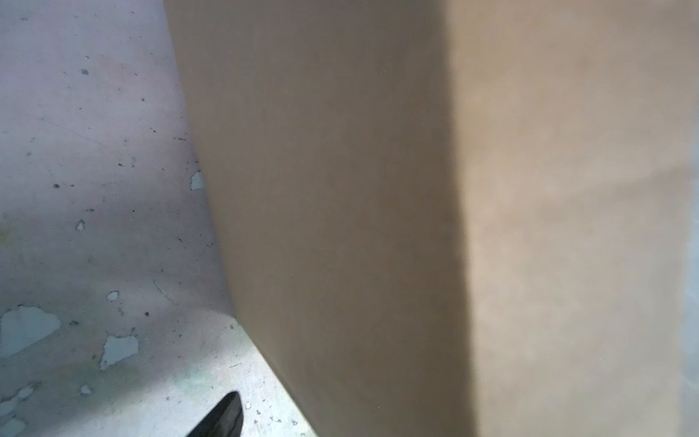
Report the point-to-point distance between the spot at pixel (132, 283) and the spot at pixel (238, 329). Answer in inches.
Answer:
Approximately 2.4 in.
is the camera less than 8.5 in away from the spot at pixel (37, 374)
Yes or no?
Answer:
Yes.
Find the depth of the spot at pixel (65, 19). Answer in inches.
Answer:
Approximately 6.2 in.
